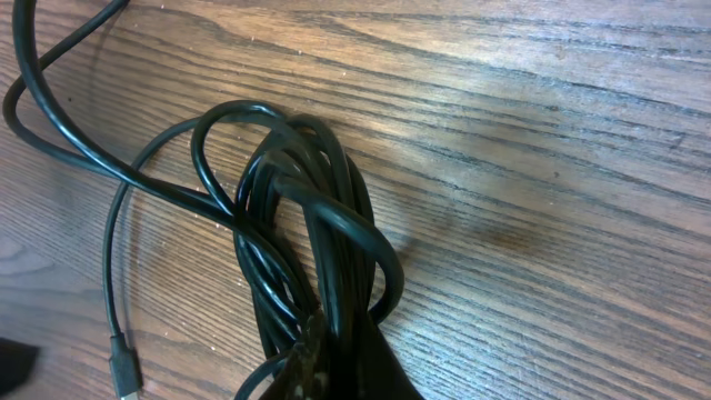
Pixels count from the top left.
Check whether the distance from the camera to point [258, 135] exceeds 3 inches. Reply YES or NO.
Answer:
YES.
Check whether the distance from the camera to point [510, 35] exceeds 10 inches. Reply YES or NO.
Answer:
NO.
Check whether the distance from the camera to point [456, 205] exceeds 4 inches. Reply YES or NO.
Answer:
YES.
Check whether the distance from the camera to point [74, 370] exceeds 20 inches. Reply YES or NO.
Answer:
NO.
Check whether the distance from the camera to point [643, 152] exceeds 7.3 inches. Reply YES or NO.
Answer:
NO.
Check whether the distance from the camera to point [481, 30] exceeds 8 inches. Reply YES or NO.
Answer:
NO.
